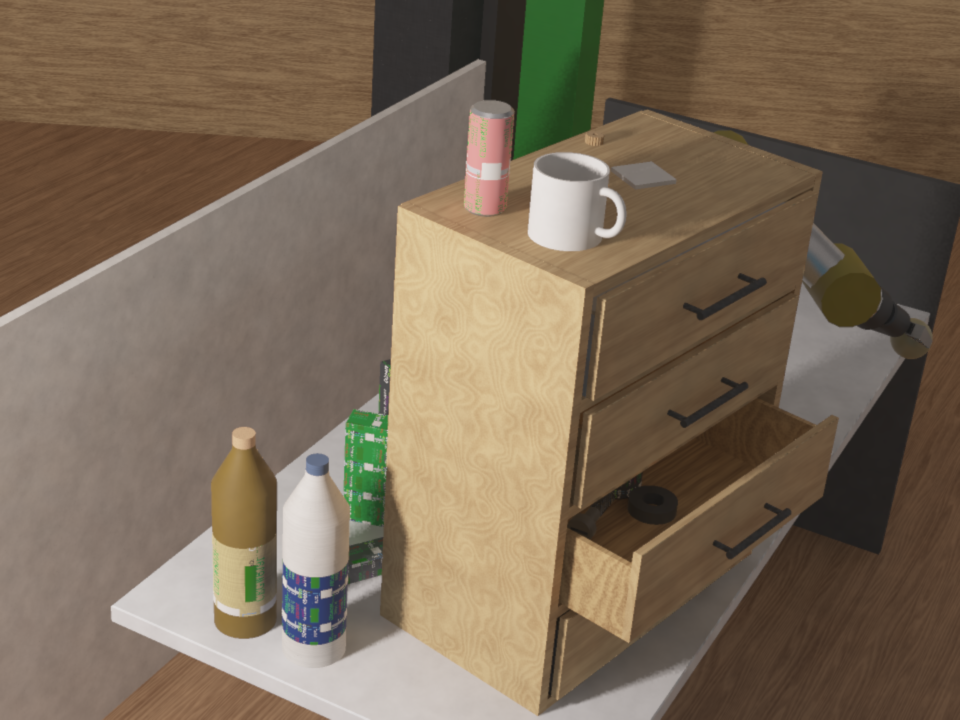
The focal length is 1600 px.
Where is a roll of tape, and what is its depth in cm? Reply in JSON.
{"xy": [650, 511], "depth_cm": 221.7}
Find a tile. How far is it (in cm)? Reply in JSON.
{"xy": [643, 175], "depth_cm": 209.4}
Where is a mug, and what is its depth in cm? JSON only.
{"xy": [571, 202], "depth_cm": 186.3}
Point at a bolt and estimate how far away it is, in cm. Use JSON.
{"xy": [590, 517], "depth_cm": 216.6}
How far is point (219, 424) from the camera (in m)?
2.982
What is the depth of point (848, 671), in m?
3.178
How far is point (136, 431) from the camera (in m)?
2.749
